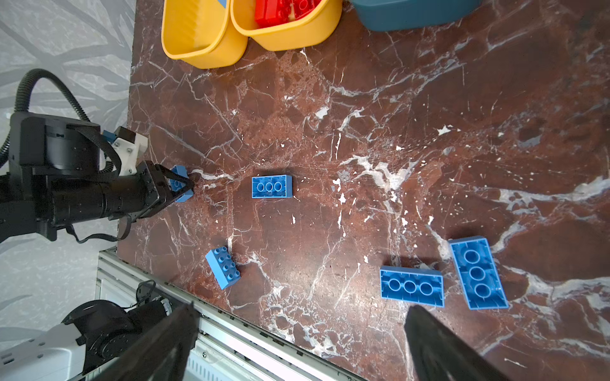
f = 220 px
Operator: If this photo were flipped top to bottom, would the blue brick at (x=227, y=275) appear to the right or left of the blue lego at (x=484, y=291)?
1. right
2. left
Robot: 2
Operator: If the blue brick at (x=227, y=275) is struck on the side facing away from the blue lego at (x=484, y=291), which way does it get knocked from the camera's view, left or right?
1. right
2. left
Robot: 1
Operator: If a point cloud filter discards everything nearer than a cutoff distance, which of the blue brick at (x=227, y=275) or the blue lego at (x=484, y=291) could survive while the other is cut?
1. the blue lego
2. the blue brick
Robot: 2
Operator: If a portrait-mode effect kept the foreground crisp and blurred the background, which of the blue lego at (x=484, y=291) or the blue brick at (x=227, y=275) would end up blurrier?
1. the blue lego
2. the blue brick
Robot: 2
